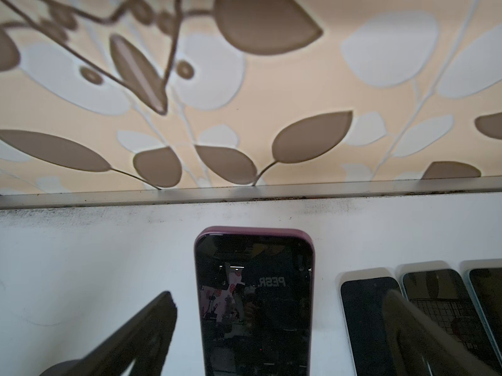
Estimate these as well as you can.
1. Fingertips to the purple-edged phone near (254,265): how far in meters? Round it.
0.03 metres
